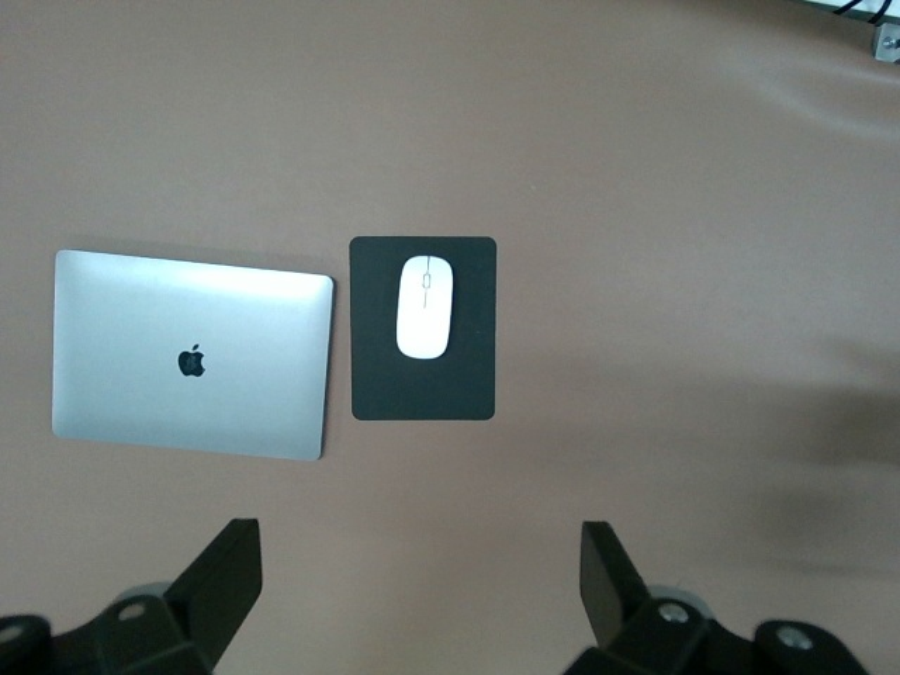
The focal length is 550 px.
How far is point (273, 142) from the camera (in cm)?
59.8
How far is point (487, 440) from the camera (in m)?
0.640
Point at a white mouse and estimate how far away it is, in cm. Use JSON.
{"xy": [426, 277], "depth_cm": 59.9}
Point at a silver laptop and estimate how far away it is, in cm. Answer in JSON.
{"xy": [179, 355], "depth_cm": 60.9}
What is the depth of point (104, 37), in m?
0.581
